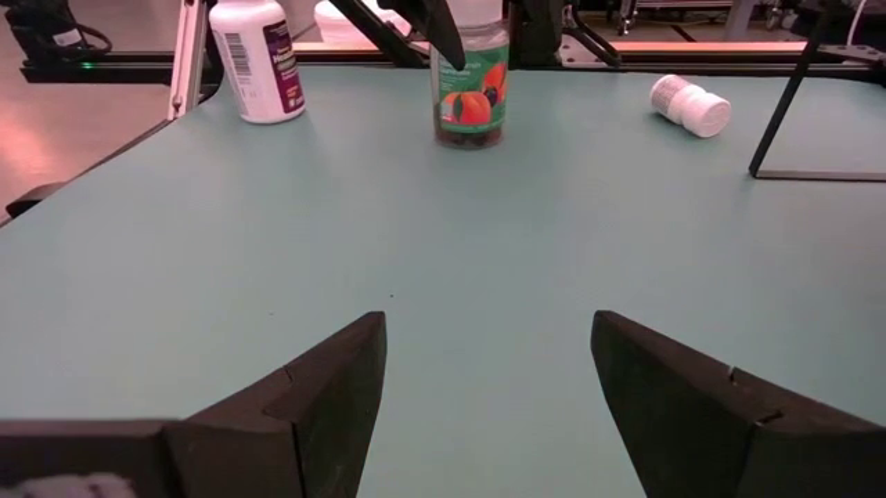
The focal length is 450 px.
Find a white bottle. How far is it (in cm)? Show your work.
Pixel: (247, 21)
Opposite edges: (225, 66), (292, 51)
Span in pixels = √((292 − 225)² + (66 − 51)²) = 69 px
Real span ≈ 6.2 cm
Distance = focal length × real span / span in pixels = 450 × 6.2 / 69 = 40.4 cm
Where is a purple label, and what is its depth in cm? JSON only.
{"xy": [278, 39], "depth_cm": 40.2}
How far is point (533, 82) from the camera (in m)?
0.495
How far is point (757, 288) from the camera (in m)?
0.246
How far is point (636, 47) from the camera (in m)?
0.542
